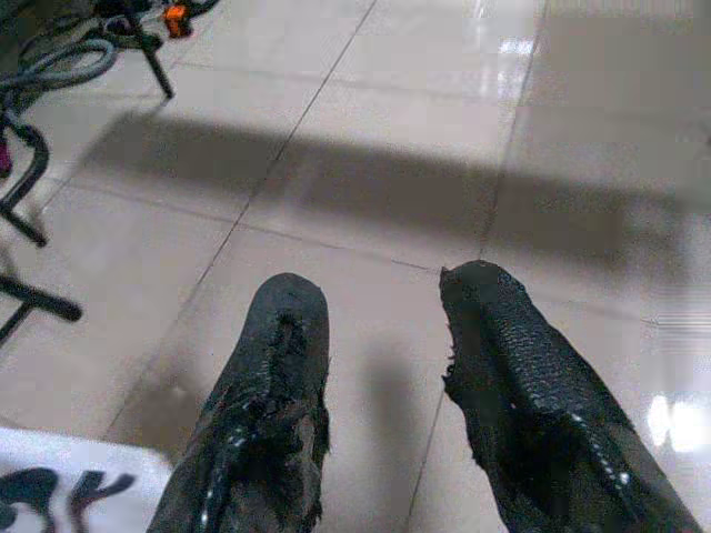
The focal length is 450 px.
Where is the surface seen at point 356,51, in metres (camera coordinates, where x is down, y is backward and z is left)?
(-0.596, -1.265, 0.004)

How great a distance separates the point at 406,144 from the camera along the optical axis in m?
1.046

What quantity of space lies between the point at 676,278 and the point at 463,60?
735 millimetres

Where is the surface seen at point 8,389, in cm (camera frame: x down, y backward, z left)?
(24.5, -86.3, 67.5)

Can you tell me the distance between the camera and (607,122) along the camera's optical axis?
994mm

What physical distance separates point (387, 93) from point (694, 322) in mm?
829

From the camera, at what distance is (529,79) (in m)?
1.102

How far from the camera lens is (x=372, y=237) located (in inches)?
36.33

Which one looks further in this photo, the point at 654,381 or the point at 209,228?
the point at 209,228

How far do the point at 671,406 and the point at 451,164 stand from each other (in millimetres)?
602

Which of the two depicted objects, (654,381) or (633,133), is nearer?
(654,381)

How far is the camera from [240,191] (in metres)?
1.046

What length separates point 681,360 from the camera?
719mm

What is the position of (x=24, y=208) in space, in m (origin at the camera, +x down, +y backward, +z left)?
(-0.137, -1.128, 0.843)

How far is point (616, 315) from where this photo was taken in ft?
2.559

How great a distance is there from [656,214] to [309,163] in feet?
2.410

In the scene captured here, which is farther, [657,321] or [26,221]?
[26,221]

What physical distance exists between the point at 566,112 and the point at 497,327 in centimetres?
111.8

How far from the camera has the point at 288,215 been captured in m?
0.985

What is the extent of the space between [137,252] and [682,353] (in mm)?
1064

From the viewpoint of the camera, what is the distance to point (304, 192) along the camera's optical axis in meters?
1.016
